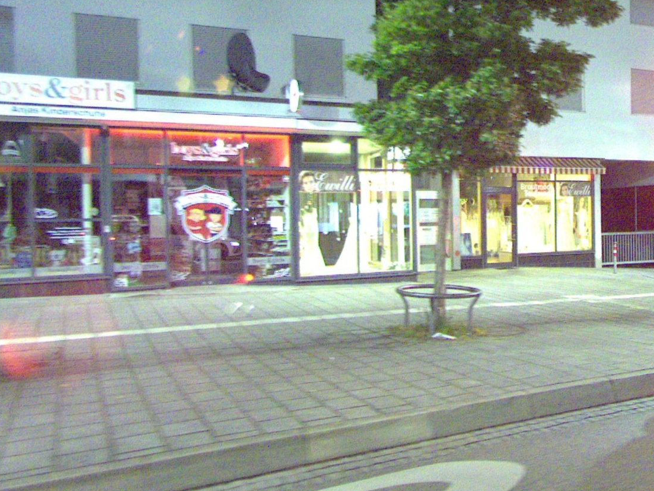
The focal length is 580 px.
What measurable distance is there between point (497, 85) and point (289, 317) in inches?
167

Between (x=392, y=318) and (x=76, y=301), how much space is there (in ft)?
17.0

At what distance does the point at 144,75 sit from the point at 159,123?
3.57 meters

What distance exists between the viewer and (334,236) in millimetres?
15933

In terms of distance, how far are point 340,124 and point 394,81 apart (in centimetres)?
479

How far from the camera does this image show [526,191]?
17631mm

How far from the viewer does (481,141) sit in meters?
6.74

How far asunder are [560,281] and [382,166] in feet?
16.4

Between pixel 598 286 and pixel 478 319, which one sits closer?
pixel 478 319

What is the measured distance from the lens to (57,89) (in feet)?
34.4

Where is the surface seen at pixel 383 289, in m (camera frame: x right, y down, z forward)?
(1.12, 0.82, 11.33)

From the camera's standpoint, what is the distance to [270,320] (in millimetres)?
8615

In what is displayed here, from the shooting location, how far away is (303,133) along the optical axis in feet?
40.5

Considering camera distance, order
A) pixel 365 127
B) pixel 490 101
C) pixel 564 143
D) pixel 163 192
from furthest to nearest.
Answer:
pixel 564 143 > pixel 163 192 > pixel 365 127 > pixel 490 101

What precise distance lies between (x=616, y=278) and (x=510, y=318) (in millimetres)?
7143

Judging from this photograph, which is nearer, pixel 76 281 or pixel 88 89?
pixel 88 89

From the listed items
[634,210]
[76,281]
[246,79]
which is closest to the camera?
[76,281]

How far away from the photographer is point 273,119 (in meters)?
11.6

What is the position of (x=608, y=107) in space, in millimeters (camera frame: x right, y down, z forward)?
(9164, -4349, 17833)

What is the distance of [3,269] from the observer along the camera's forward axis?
36.4 feet

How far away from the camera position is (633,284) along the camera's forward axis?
42.5ft

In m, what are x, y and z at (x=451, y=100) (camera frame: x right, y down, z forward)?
(1.42, -1.60, 6.50)

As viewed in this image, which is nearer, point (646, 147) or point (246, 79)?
point (246, 79)
